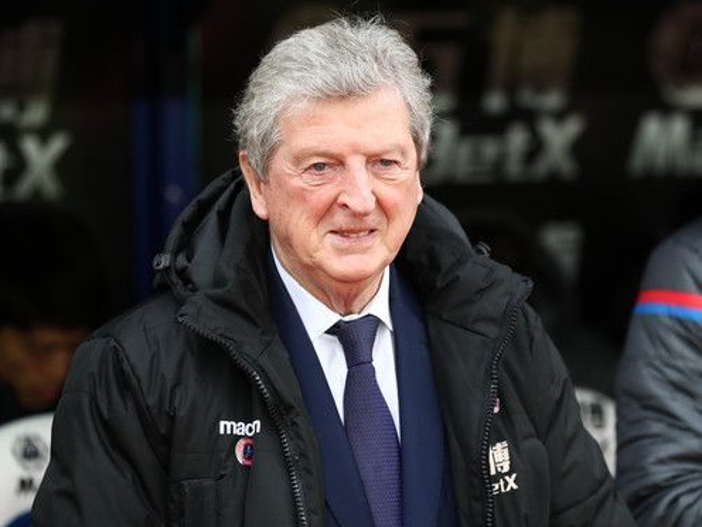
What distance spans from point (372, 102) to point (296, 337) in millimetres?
437

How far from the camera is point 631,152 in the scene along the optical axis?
31.8 feet

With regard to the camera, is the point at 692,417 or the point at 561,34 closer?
the point at 692,417

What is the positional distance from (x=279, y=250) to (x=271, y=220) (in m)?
0.12

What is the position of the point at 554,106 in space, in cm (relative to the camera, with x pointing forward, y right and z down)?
(957, 55, -42)

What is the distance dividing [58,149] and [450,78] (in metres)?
1.15

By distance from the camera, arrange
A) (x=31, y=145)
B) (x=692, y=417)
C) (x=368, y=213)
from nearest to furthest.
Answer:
(x=368, y=213), (x=692, y=417), (x=31, y=145)

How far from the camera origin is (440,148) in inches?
371

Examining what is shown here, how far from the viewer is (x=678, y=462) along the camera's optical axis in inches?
244

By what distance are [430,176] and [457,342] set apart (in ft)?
12.8

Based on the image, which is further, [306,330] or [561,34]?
[561,34]

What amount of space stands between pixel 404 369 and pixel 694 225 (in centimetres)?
120

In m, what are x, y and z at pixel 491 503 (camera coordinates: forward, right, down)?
(5.36, 0.21, 0.36)

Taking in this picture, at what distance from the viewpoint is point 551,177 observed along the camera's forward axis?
9581 millimetres

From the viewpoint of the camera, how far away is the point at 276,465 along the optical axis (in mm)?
5151

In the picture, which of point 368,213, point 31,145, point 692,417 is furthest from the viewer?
point 31,145

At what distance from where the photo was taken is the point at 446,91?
9.40m

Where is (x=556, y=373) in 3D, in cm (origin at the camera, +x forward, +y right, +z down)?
(570, 33, 18)

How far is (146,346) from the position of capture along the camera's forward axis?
5225 mm

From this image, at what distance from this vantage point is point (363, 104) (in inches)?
204

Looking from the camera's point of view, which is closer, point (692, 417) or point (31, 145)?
point (692, 417)

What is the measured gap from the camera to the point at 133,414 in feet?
16.8

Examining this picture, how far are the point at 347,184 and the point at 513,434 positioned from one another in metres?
0.56
